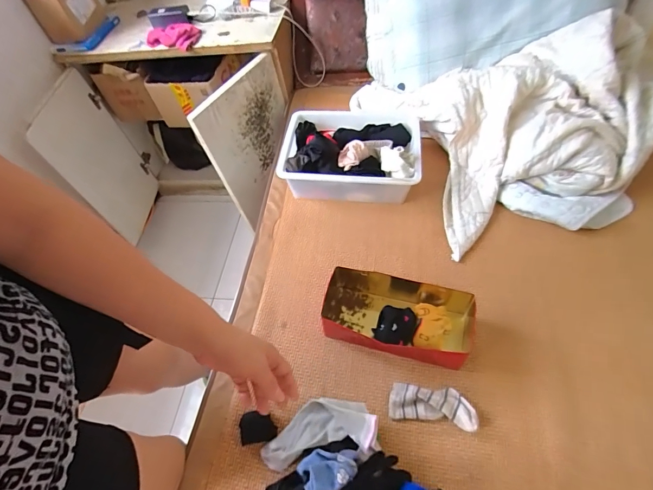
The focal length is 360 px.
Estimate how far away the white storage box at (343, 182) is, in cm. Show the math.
Endpoints: (278, 156), (421, 160)
Actual size ≈ 40.7 cm
Apparent size = √((421 − 278)² + (160 − 156)²) = 143 px
Depth = focal length × actual size / apparent size = 360 × 40.7 / 143 = 102.5 cm
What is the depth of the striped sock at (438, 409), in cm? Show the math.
Endpoints: (388, 399), (477, 413)
Actual size ≈ 16.6 cm
Apparent size = √((477 − 388)² + (413 − 399)²) = 90 px
Depth = focal length × actual size / apparent size = 360 × 16.6 / 90 = 66.4 cm
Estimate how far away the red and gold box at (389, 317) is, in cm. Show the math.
Endpoints: (323, 300), (473, 333)
Actual size ≈ 32.1 cm
Apparent size = √((473 − 323)² + (333 − 300)²) = 154 px
Depth = focal length × actual size / apparent size = 360 × 32.1 / 154 = 75.0 cm
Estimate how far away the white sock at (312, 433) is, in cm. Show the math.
Endpoints: (260, 450), (378, 425)
Actual size ≈ 20.9 cm
Apparent size = √((378 − 260)² + (450 − 425)²) = 121 px
Depth = focal length × actual size / apparent size = 360 × 20.9 / 121 = 62.2 cm
